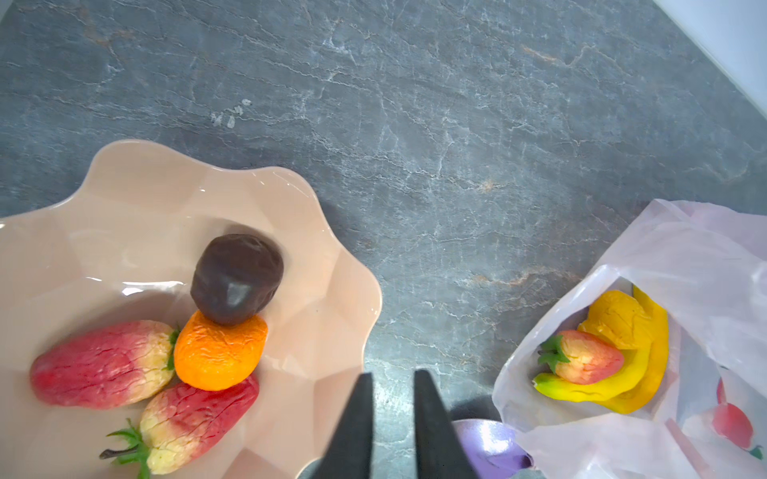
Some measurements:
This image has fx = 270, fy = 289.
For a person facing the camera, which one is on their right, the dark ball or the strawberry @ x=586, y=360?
The dark ball

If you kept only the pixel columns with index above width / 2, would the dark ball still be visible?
No

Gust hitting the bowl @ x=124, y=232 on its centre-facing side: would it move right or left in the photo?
Left

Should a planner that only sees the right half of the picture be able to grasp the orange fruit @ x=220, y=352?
No

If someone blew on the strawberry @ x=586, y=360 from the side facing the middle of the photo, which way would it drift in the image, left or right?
Right

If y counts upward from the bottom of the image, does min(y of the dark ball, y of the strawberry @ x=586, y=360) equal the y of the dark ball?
No

